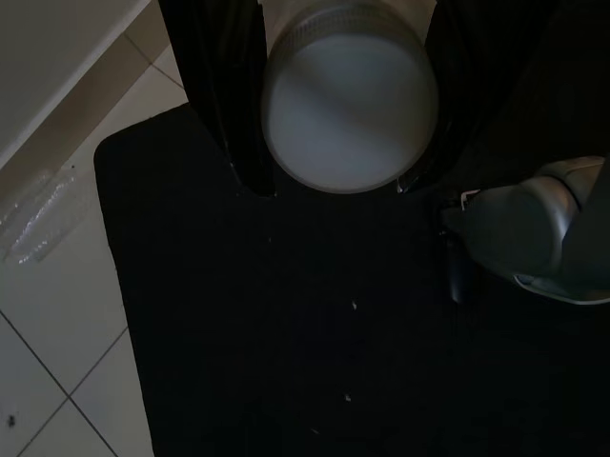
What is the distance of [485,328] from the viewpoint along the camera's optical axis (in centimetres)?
53.2

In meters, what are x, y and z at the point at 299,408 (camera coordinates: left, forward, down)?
(0.007, 0.556, 0.257)

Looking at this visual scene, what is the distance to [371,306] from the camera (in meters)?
0.569

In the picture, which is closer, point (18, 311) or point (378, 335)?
point (378, 335)

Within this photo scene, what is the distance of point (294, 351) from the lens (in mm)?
573

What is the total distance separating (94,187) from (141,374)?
365 millimetres

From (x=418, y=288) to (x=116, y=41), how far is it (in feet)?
2.244

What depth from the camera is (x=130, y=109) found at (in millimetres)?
735

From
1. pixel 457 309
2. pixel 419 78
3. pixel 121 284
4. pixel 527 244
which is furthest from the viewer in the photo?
pixel 121 284

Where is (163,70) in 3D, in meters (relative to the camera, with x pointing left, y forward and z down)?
(0.283, 0.750, -0.331)

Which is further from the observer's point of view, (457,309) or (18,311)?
(18,311)

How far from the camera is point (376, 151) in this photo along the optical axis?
7.9 centimetres

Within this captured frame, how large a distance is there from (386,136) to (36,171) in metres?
0.840

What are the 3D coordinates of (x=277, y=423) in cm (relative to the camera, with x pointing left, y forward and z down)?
(3.9, 55.5, 27.8)

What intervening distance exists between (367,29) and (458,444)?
583mm

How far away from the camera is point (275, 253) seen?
0.610 m

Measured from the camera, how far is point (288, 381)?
0.566m

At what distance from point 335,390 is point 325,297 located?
0.449 feet

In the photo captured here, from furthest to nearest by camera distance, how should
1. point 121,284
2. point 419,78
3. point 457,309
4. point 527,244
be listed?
point 121,284
point 457,309
point 527,244
point 419,78

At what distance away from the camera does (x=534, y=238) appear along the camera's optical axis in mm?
268

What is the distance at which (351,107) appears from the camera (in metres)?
0.074

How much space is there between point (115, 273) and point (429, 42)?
2.332 ft
